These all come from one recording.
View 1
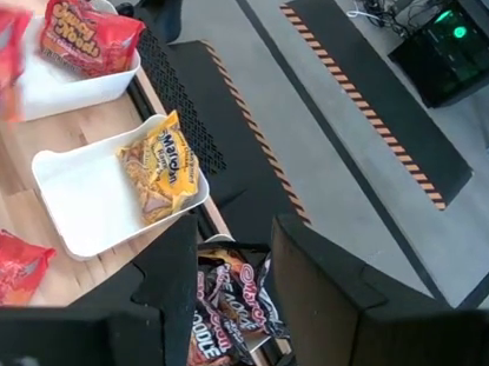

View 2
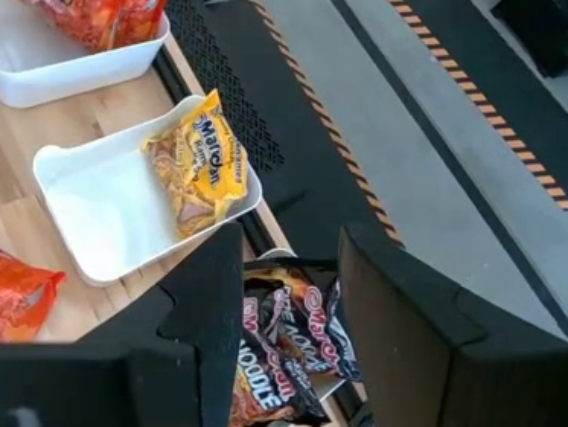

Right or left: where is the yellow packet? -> left
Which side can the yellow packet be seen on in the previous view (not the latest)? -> left
